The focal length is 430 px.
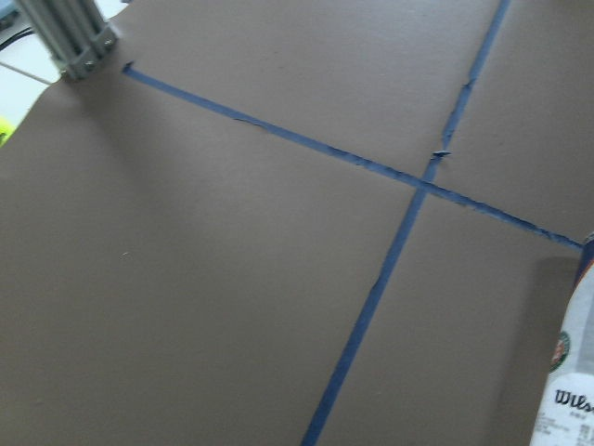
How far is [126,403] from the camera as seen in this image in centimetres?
33.4

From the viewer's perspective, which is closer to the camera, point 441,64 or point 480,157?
point 480,157

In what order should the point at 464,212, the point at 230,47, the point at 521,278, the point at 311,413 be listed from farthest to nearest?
the point at 230,47 > the point at 464,212 > the point at 521,278 > the point at 311,413

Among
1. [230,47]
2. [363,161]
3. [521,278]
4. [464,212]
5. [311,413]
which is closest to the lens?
[311,413]

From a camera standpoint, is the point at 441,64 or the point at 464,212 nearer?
the point at 464,212

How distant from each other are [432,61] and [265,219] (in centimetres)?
24.4

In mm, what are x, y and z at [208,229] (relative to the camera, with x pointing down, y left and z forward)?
(3, 80, 389)

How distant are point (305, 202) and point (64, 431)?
266mm

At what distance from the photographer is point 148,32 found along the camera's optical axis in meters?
0.492

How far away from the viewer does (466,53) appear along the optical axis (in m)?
0.453

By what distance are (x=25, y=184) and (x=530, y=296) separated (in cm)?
46.8

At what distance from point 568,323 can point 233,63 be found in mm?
392

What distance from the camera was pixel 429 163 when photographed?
40.3cm

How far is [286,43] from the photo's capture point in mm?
473

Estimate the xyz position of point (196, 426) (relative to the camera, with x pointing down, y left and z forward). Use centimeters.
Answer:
(15.2, 7.6, 32.5)

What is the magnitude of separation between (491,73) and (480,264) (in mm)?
208

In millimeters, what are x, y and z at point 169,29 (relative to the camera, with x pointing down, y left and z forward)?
(-224, 146, 492)

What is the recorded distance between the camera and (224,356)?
1.129ft

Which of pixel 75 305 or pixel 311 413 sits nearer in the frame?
pixel 311 413

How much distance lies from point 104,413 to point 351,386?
0.627 feet

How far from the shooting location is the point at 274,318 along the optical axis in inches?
13.93

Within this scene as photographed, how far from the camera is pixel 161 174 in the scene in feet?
1.361

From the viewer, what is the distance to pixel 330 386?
1.086ft
